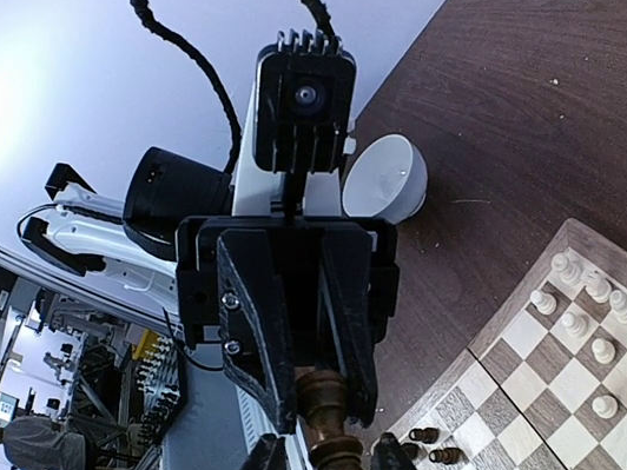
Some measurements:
Question: Judge whether the spot at pixel (587, 397) lies more than 40 centimeters away from the camera.
1: No 2: Yes
Answer: 1

Question: Does the camera see the spot at pixel (411, 399) at a greater distance than the spot at pixel (562, 427)?
1: Yes 2: No
Answer: 1

Question: Tell me how far into the scene the spot at pixel (460, 91) sits, measured from the camera.
1: 177 centimeters 2: 95 centimeters 3: 51 centimeters 4: 331 centimeters
Answer: 3

Question: dist the spot at pixel (123, 130) to the spot at pixel (587, 397)?
1: 122 centimeters 2: 77 centimeters 3: 48 centimeters 4: 31 centimeters
Answer: 2

Question: Could you work out the distance between the spot at pixel (460, 91) and the spot at pixel (562, 427)?
1: 436 centimeters 2: 95 centimeters 3: 204 centimeters 4: 44 centimeters
Answer: 4

Question: At what distance from the camera does the spot at pixel (123, 130) appear?
1: 127 centimeters 2: 35 centimeters 3: 240 centimeters 4: 67 centimeters
Answer: 4

Question: What distance is the spot at pixel (153, 88) from the camera at?
1: 91 centimeters 2: 127 centimeters 3: 46 centimeters 4: 65 centimeters
Answer: 4

